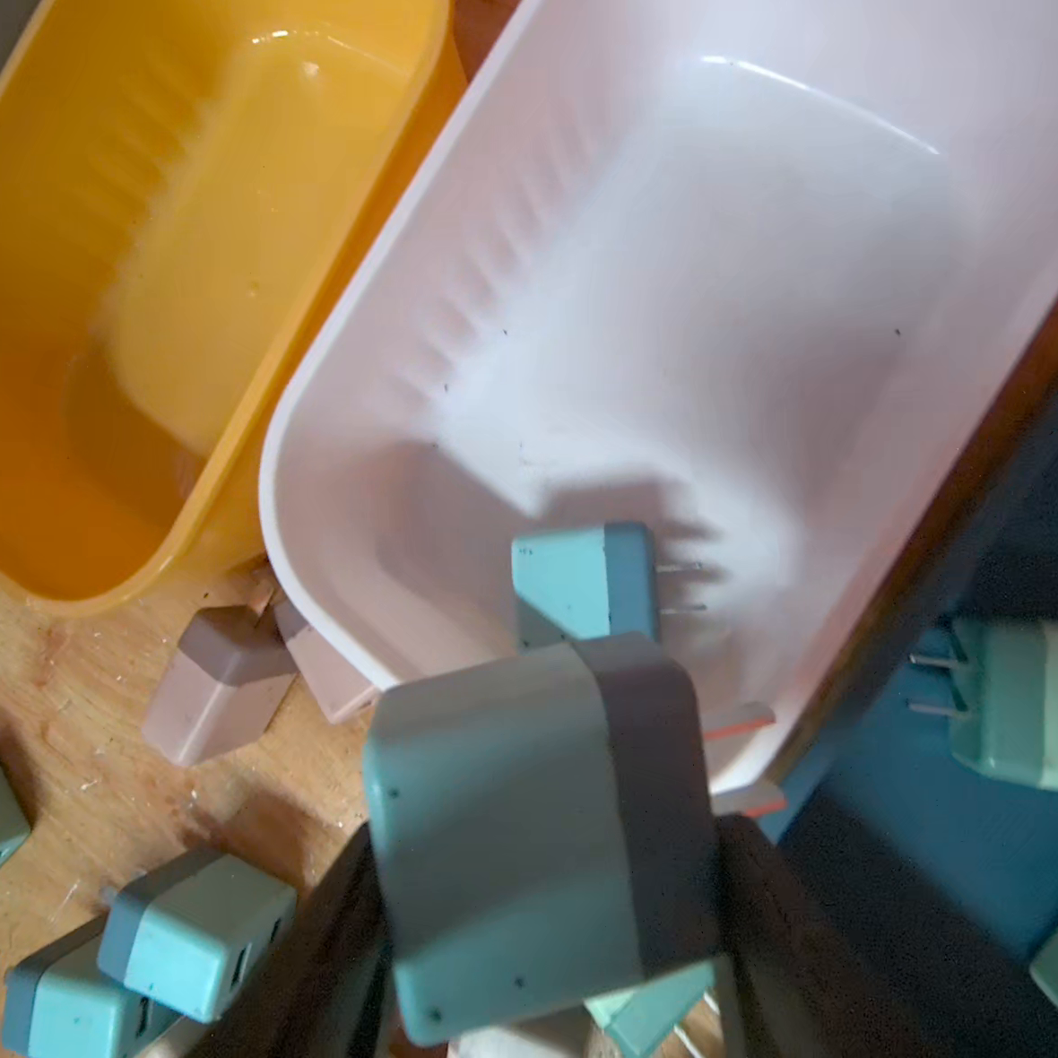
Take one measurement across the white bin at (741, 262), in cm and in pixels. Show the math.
True span ~ 16.4 cm
Edges: (438, 144), (956, 459)
Span in the image = sqrt((956 - 438)**2 + (459 - 144)**2) = 606 px
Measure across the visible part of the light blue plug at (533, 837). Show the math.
True span ~ 4.4 cm
Edges: (376, 864), (709, 807)
Span in the image = sqrt((709 - 376)**2 + (864 - 807)**2) = 338 px
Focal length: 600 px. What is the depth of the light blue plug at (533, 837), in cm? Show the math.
Distance from the camera = focal length * true span / span in the image = 600 * 4.4 / 338 = 7.8 cm
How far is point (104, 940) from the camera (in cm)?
20.0
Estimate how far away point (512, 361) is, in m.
0.234
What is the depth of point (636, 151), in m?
0.234
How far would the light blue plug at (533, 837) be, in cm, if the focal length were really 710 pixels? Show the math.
Distance from the camera = focal length * true span / span in the image = 710 * 4.4 / 338 = 9.2 cm
